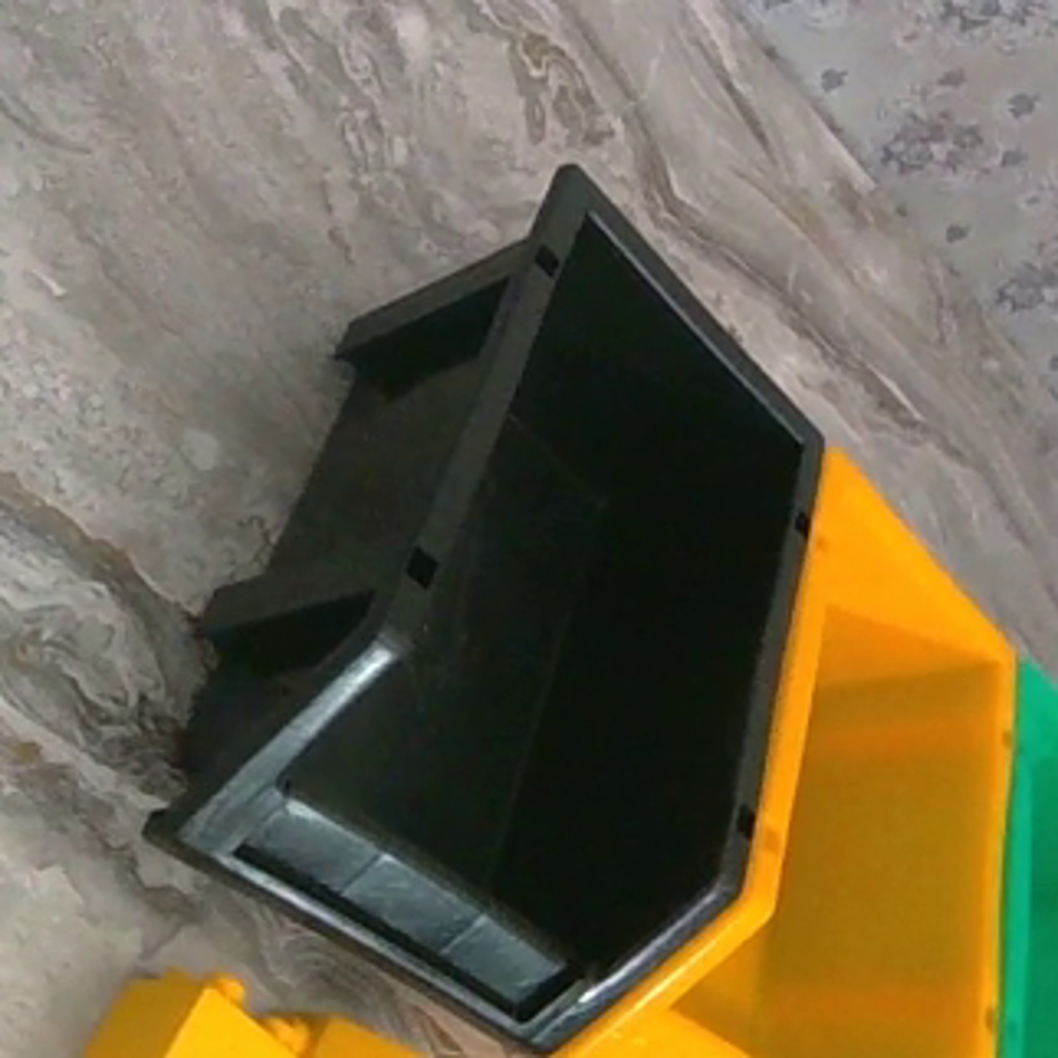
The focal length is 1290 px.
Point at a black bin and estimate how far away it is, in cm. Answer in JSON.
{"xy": [481, 727], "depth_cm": 36.0}
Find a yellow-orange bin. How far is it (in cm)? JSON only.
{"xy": [816, 1030], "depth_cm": 39.3}
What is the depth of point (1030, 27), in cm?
55.9
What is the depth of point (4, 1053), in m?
0.251
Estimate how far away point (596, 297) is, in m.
0.348
